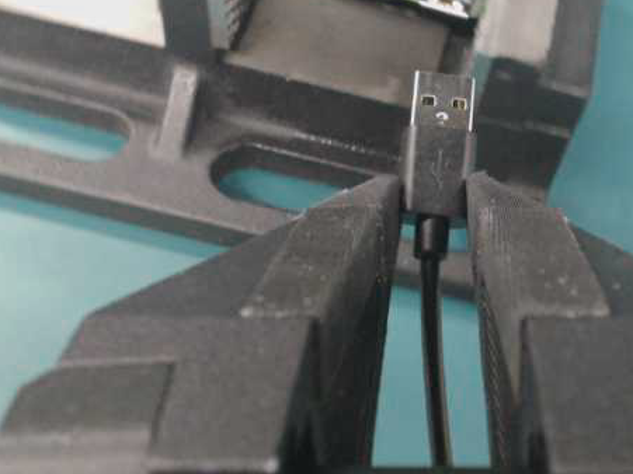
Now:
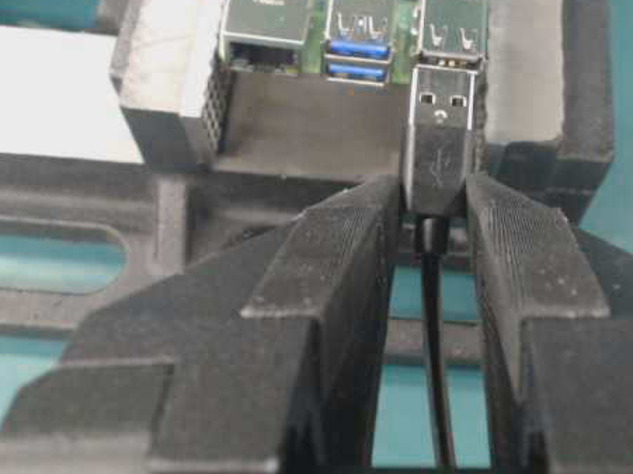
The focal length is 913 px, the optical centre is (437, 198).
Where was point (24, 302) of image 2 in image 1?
[31, 158]
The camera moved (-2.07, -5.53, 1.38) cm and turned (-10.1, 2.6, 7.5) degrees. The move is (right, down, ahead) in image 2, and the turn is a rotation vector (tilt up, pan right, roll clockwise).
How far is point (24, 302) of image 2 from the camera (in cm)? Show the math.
In image 1: (31, 158)
Lens distortion: small
Corrected for the turn = (31, 158) rotated by (10.1, -2.6, -7.5) degrees = (-40, 51)
Shift in y = 51 - 302 = -251 px
Pixels from centre = 51 - 198 = -147 px
Depth = (focal length × move down - pixels from centre × move ahead) / shift = (913 × (-5.53) - (-147) × 1.38) / (-251) = (-5048.89 - (-202.86)) / (-251) = -4846.03 / (-251) = 19.3 cm
